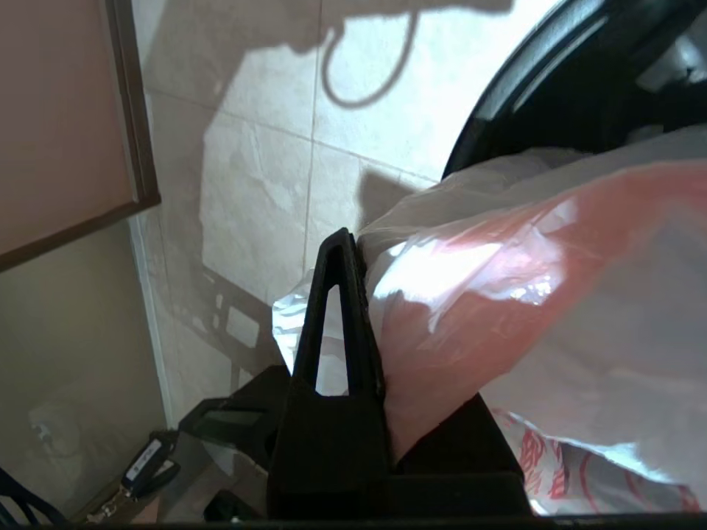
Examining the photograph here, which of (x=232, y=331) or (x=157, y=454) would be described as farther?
(x=232, y=331)

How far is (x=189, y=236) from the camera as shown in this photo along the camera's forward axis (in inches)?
30.92

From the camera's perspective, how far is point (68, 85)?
0.597 meters

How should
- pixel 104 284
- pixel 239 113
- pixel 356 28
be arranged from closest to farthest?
pixel 356 28
pixel 239 113
pixel 104 284

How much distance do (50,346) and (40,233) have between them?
0.734ft

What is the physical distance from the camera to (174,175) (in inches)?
29.02

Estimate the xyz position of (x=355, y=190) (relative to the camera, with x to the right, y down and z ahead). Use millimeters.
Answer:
(-1, -88, 557)

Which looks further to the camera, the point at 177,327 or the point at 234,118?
the point at 177,327

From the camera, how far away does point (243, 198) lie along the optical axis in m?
0.674

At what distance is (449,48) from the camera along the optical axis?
0.429 meters

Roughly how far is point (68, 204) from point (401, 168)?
19.07 inches

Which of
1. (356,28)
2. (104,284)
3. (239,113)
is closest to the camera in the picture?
(356,28)

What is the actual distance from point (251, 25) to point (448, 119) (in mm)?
254

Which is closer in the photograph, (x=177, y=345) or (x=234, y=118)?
(x=234, y=118)

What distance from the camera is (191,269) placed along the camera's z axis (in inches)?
32.57

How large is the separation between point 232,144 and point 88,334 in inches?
18.22

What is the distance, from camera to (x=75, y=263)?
0.748m

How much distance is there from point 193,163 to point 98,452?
2.230 feet

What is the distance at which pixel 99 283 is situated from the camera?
0.809m

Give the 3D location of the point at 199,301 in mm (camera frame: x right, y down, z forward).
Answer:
(-285, 66, 855)

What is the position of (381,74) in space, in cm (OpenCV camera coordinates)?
(2.6, -18.9, 47.4)

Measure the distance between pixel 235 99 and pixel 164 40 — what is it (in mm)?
135

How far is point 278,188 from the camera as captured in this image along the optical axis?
2.057 ft
